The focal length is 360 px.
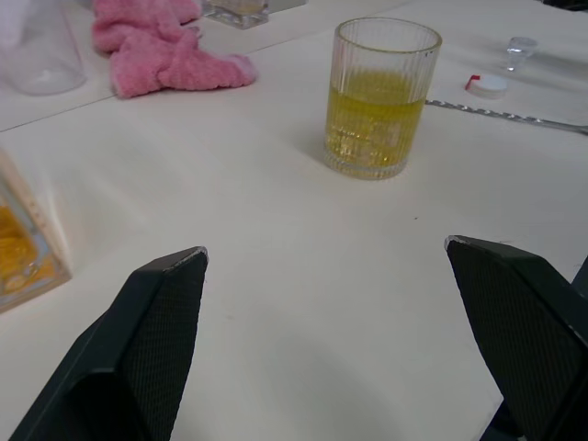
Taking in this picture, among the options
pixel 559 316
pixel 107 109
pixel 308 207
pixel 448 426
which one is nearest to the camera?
pixel 559 316

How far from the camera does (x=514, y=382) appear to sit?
7.2 centimetres

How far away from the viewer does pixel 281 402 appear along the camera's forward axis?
0.507 ft

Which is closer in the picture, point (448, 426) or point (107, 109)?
point (448, 426)

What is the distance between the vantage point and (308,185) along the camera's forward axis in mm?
265

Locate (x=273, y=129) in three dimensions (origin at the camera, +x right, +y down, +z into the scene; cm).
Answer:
(-1.7, -7.9, 31.8)

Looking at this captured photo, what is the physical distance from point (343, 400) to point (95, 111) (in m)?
0.325

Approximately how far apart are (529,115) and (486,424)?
31.1 centimetres

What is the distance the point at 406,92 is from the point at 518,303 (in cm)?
18.9

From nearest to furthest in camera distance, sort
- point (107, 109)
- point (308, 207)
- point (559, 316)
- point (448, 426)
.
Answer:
1. point (559, 316)
2. point (448, 426)
3. point (308, 207)
4. point (107, 109)

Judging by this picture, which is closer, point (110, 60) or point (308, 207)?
point (308, 207)

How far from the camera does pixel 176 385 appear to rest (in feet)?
0.250

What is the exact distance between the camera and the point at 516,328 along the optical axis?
0.071 m

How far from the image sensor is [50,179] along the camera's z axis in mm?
264

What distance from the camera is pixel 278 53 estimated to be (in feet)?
1.458

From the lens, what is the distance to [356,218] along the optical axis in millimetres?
240

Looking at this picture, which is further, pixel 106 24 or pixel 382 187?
pixel 106 24

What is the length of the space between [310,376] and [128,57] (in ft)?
1.156

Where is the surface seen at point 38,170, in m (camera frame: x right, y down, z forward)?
(-0.192, -0.037, 0.271)

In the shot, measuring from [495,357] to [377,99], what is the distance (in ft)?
0.622

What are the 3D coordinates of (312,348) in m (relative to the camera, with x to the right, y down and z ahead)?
(0.009, 0.061, 0.173)

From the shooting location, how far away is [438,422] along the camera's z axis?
0.150 meters
